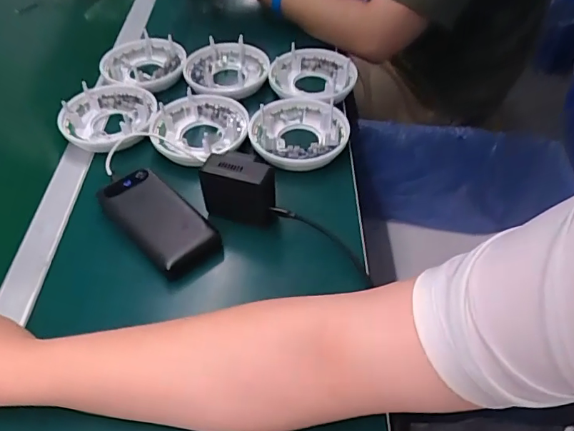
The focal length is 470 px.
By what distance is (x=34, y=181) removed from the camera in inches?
51.20

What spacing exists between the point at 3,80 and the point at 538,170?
1.209 meters

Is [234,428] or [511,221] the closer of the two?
[234,428]

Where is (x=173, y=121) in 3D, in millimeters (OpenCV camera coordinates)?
(-157, -130, 647)

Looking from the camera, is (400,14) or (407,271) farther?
(407,271)

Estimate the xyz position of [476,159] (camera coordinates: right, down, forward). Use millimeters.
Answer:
(356, -105, 877)

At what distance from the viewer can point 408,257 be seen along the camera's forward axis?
4.214 ft

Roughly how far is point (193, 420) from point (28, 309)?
24.0cm

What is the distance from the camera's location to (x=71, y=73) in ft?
3.649

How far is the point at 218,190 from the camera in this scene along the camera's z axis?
513mm

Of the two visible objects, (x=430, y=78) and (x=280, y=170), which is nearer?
(x=280, y=170)

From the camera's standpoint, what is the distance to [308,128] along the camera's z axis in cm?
64.4

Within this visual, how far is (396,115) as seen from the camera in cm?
91.4

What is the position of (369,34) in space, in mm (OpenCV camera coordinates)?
(135, -296, 764)

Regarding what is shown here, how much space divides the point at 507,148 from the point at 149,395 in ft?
2.458

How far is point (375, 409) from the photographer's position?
353 mm

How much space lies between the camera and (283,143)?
0.606m

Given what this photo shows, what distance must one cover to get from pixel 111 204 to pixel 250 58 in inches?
13.56

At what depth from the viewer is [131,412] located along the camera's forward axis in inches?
14.80

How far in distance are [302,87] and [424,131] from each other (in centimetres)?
27.6

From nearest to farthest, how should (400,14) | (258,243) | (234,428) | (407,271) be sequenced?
(234,428) → (258,243) → (400,14) → (407,271)

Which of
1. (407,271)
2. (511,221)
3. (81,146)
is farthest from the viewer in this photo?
(407,271)

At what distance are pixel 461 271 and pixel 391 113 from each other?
653 millimetres
